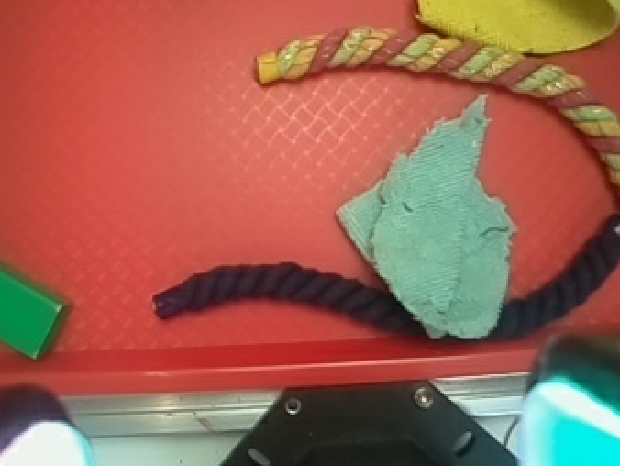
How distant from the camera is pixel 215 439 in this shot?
0.950 feet

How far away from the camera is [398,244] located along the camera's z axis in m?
0.272

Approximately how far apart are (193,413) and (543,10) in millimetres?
259

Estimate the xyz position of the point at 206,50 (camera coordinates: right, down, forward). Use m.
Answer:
(-0.052, -0.091, 0.297)

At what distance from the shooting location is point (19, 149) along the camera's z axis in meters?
0.294

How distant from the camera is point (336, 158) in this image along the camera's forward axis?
11.61 inches

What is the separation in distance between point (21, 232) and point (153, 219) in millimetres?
65

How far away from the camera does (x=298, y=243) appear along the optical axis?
0.293m

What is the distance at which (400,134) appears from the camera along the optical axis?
296mm

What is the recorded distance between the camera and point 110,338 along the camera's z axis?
0.290 metres

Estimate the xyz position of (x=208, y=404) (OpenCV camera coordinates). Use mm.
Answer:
(-48, 82, 289)

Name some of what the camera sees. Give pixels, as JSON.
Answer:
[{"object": "dark rope", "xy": [303, 296]}]

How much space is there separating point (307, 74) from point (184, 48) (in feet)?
0.205

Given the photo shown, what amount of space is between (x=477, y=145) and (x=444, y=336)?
0.092 meters

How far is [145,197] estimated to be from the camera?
0.962 ft
